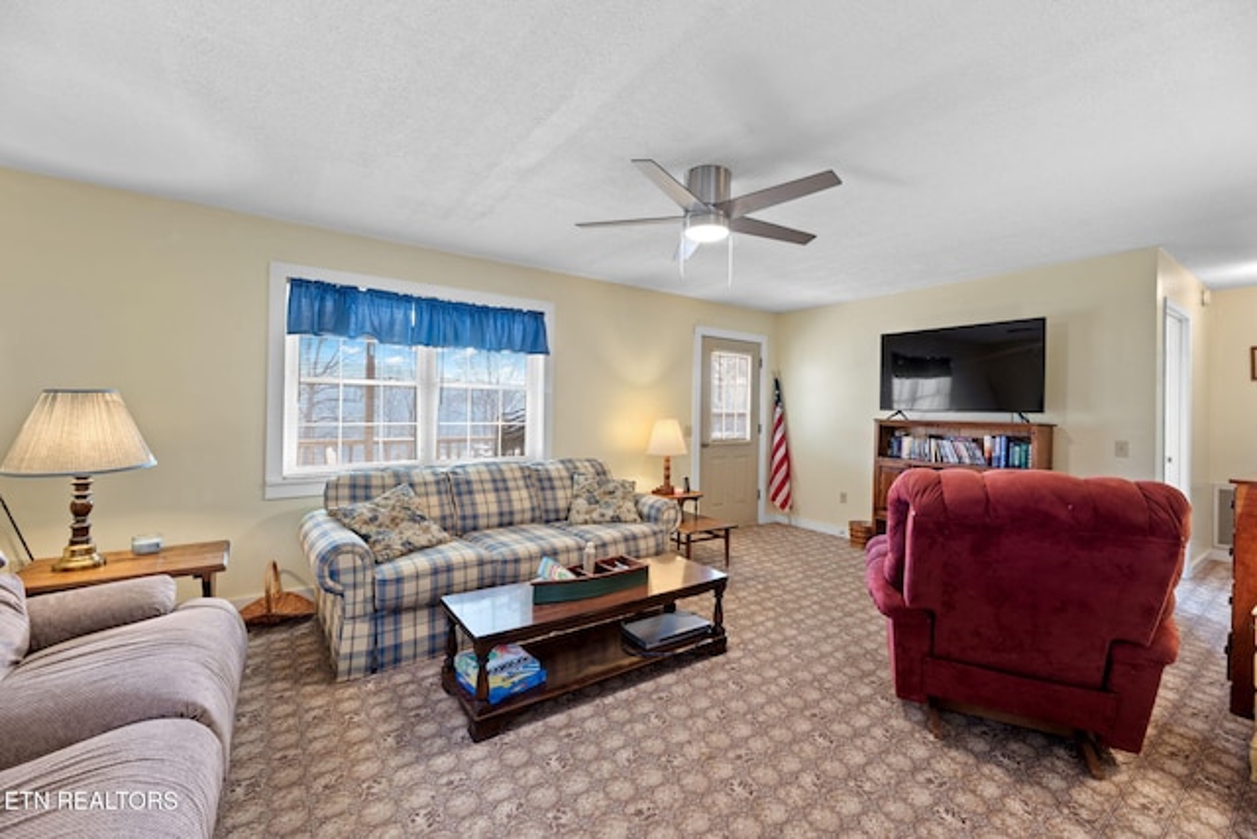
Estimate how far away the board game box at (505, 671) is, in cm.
224.0
